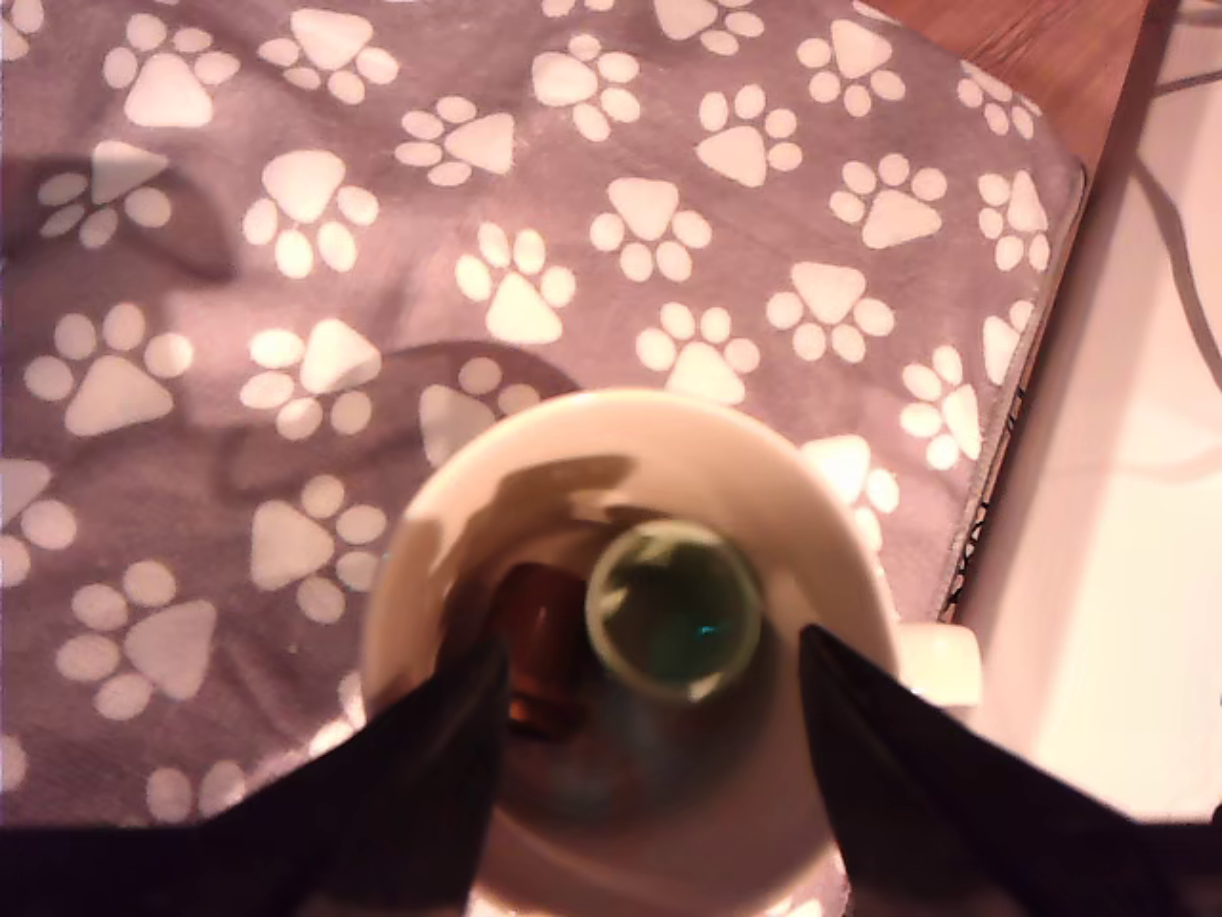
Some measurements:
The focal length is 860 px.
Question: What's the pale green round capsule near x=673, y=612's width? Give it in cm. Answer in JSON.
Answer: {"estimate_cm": 3.8}

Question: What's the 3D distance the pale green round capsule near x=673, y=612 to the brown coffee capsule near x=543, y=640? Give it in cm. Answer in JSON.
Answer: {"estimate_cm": 3.1}

